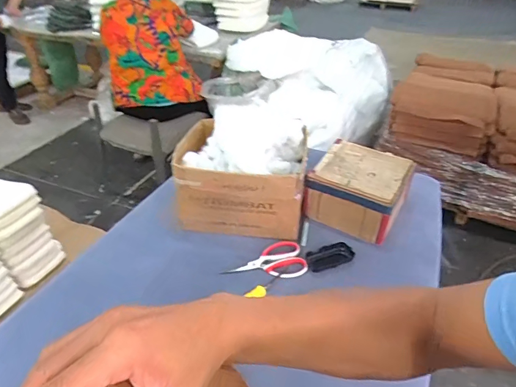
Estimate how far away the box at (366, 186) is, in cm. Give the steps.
Edges: (308, 173), (401, 206)
Physical size ≈ 25.2 cm
Size in the image = √((401 - 308)² + (206 - 173)²) = 99 px
Focal length ≈ 390 px
Depth = focal length × physical size / size in the image = 390 × 25.2 / 99 = 99.3 cm
